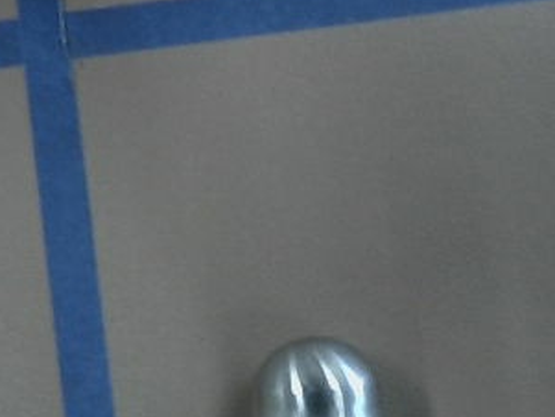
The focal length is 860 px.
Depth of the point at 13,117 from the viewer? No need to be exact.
The camera is 7 inches from the point at 13,117.

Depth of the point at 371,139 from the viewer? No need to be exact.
The camera is 7 inches from the point at 371,139.

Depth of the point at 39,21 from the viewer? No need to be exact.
The camera is 7 inches from the point at 39,21.

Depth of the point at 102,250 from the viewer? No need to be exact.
The camera is 7 inches from the point at 102,250.

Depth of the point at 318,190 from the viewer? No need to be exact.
The camera is 7 inches from the point at 318,190.

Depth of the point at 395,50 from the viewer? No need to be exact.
The camera is 7 inches from the point at 395,50.

